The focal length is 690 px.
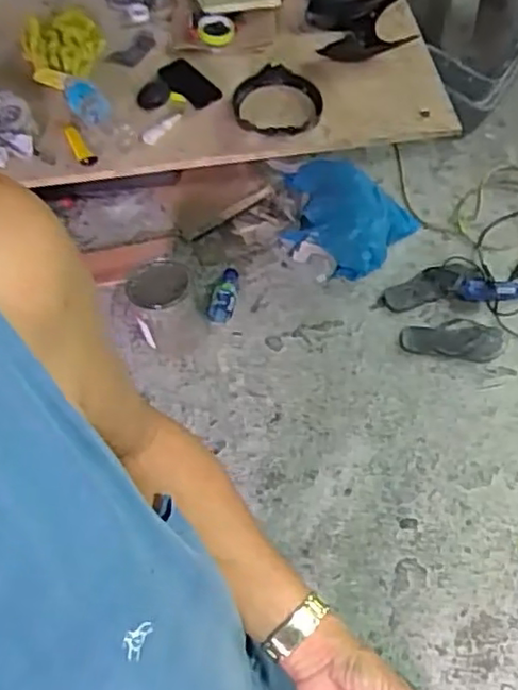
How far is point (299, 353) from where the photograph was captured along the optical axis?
1.764 meters

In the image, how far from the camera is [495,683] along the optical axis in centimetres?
127.3

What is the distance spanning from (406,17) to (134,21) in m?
0.678

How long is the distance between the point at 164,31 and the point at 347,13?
46.1 cm

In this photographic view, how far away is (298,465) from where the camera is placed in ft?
5.236

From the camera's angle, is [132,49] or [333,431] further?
[132,49]

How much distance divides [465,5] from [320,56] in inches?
33.09

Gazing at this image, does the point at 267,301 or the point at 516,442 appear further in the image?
the point at 267,301

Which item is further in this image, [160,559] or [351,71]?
[351,71]

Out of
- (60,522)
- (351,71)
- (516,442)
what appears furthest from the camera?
(351,71)

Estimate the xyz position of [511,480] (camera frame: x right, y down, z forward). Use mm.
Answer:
(590, 315, 1527)

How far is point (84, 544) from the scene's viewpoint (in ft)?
0.924

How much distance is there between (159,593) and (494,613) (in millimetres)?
1239

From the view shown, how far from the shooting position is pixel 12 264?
0.257 m

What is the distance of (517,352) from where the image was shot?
5.619ft

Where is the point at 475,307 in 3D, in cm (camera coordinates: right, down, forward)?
(57.4, -9.6, 179.2)

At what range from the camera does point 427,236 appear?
6.371ft

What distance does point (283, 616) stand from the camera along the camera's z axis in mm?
490

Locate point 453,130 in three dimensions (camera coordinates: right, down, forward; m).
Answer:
(0.468, -0.503, 1.681)

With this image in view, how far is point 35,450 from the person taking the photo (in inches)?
10.28

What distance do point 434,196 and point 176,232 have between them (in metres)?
0.746

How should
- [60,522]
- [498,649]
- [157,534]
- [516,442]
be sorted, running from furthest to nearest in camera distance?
1. [516,442]
2. [498,649]
3. [157,534]
4. [60,522]

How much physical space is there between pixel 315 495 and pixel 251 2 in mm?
1241
